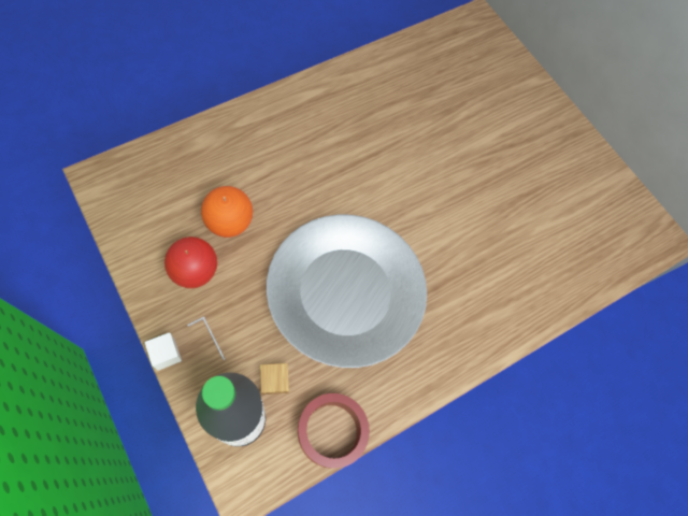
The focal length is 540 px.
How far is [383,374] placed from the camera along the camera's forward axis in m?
0.832

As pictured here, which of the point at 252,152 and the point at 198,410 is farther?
the point at 252,152

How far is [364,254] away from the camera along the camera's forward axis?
898mm

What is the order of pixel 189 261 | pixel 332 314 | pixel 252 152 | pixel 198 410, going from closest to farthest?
pixel 198 410, pixel 189 261, pixel 332 314, pixel 252 152

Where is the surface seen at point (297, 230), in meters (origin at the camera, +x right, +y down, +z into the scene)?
(-0.078, -0.045, 0.878)

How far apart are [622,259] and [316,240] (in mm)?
530

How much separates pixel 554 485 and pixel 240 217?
4.564 ft

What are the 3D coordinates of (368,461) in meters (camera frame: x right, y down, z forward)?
(0.071, 0.621, 1.639)

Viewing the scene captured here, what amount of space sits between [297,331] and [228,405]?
318mm

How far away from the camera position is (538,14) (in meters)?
1.046

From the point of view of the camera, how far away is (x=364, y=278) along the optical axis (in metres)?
0.882

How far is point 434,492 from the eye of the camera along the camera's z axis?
5.345 ft

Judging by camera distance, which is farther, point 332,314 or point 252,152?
point 252,152

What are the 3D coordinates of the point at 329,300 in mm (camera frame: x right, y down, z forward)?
(-24, 68, 861)

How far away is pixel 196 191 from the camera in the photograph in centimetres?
91.1

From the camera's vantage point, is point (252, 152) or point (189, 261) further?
point (252, 152)

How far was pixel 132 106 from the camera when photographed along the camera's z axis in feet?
6.596

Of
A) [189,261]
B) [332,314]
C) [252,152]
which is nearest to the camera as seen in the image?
[189,261]

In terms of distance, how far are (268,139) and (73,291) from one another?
1123mm

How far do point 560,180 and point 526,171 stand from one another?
0.209 feet

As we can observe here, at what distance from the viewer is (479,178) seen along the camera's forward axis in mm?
982

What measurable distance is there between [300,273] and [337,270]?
61 mm

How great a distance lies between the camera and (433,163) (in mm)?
984
